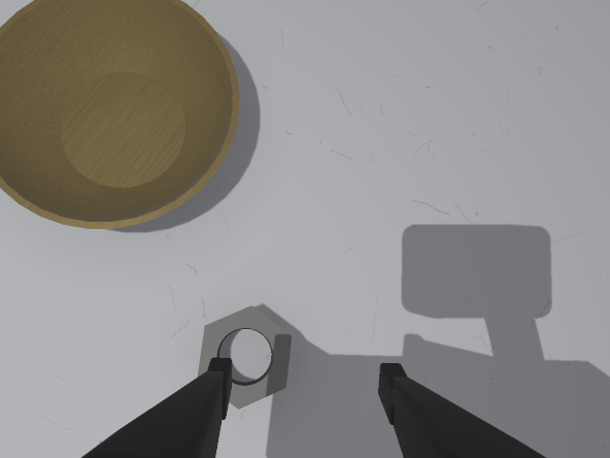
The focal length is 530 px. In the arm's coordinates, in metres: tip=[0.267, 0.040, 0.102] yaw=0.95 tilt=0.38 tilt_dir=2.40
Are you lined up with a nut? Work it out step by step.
Nut: at (277, 344)
Spot straight below the gripper: (286, 364)
Offset right in the image: about -0.004 m
Offset up in the image: about 0.009 m
Image right, in the arm's axes = (cos(yaw), sin(yaw)) = (cos(0.95), sin(0.95)) = (0.582, 0.813)
Image up, in the arm's axes = (-sin(yaw), cos(yaw)) = (-0.813, 0.582)
Move = offset right * image right + offset up * image up = -0.004 * (0.582, 0.813) + 0.009 * (-0.813, 0.582) = (-0.010, 0.002) m
Target = tip + move = (0.267, 0.040) + (-0.010, 0.002) = (0.257, 0.042) m
Length of the move = sqrt((-0.010)^2 + 0.002^2) = 0.010 m
Lined up (within 0.02 m)? 0.010 < 0.02, so yes
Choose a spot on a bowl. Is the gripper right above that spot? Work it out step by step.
Bowl: at (103, 106)
Spot straight below the gripper: (286, 364)
Offset right in the image: about -0.094 m
Offset up in the image: about 0.122 m
Image right, in the arm's axes = (cos(yaw), sin(yaw)) = (cos(0.95), sin(0.95)) = (0.582, 0.813)
Image up, in the arm's axes = (-sin(yaw), cos(yaw)) = (-0.813, 0.582)
Move = offset right * image right + offset up * image up = -0.094 * (0.582, 0.813) + 0.122 * (-0.813, 0.582) = (-0.154, -0.005) m
Target = tip + move = (0.267, 0.040) + (-0.154, -0.005) = (0.113, 0.035) m
Length of the move = sqrt((-0.154)^2 + (-0.005)^2) = 0.154 m
Lined up (within 0.02 m)? 0.154 >= 0.02, so no
